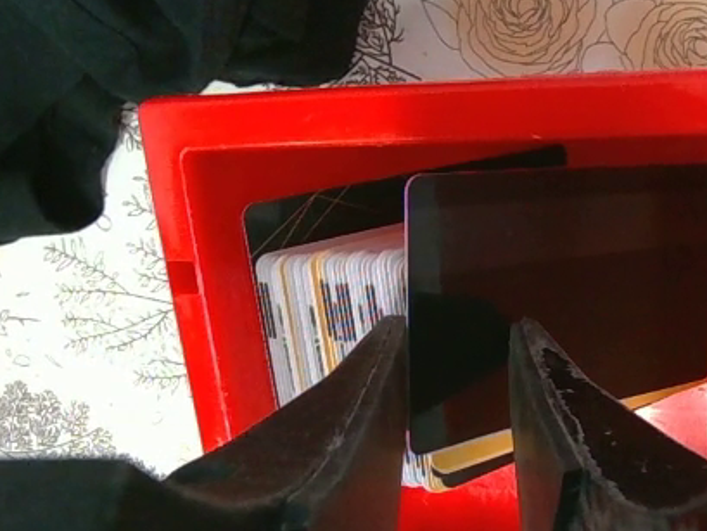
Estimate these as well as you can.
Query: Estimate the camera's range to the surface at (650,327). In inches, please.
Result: 5.5 in.
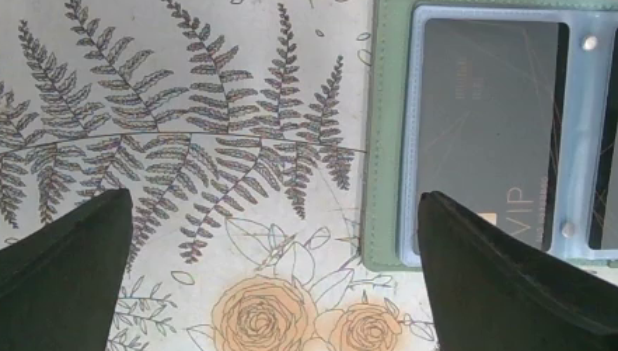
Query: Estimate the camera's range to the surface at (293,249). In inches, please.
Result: 9.0 in.
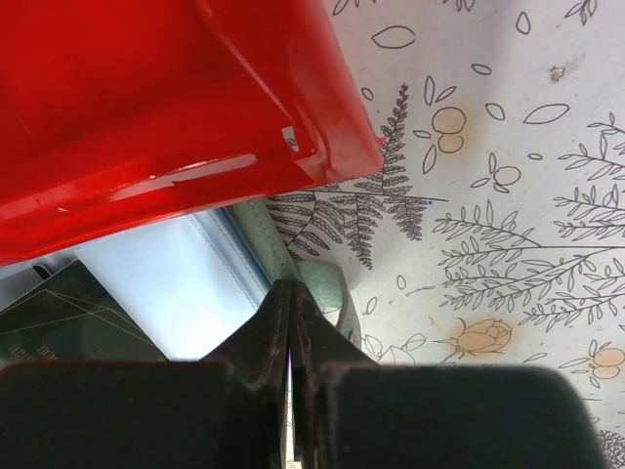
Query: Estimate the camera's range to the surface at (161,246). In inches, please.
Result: 5.7 in.
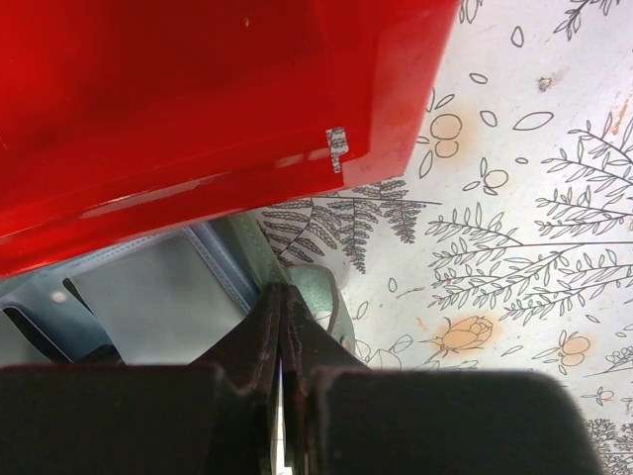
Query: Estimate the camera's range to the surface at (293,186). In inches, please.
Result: 3.7 in.
